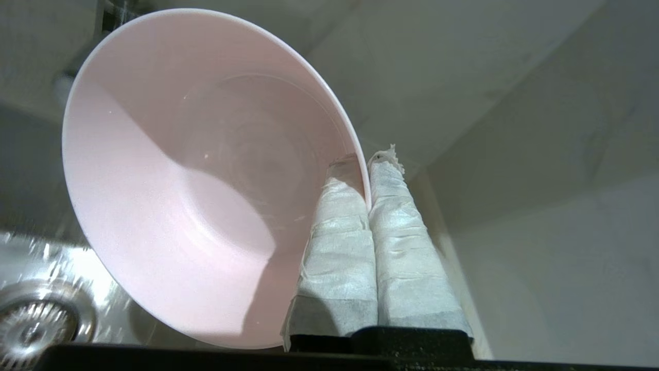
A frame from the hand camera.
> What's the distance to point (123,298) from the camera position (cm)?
44.3cm.
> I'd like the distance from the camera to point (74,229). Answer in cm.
42.7cm.
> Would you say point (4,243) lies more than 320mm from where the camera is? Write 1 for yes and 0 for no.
1
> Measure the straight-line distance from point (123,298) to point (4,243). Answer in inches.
6.0in.
